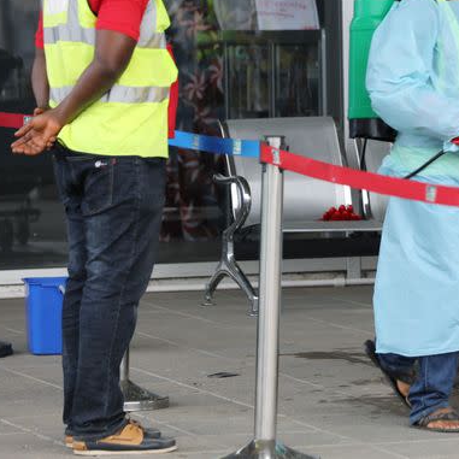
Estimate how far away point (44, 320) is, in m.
15.50
